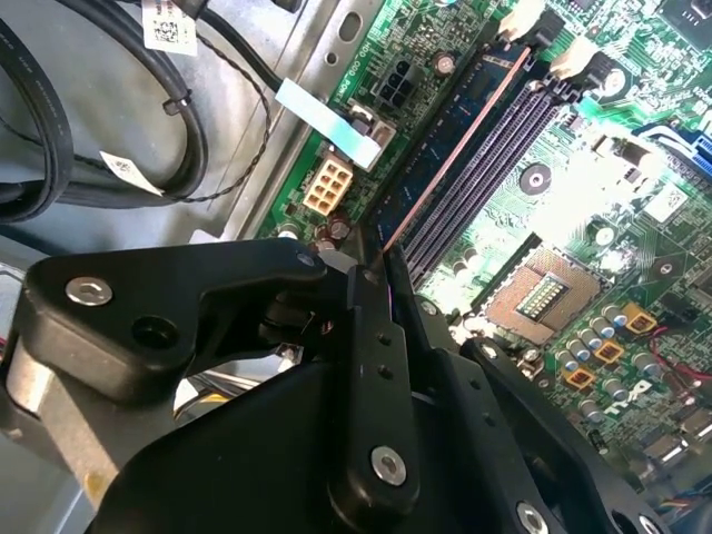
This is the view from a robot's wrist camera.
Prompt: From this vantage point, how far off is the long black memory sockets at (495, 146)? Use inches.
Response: Approx. 5.9 inches

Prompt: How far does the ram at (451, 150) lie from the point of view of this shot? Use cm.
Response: Approx. 13.1 centimeters

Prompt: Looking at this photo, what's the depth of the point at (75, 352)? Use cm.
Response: Approx. 6.3 centimeters

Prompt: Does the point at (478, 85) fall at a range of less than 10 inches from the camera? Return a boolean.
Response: True

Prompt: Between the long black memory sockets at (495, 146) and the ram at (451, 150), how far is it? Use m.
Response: Approx. 0.029 meters

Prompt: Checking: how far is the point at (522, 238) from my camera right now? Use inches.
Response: Approx. 6.9 inches

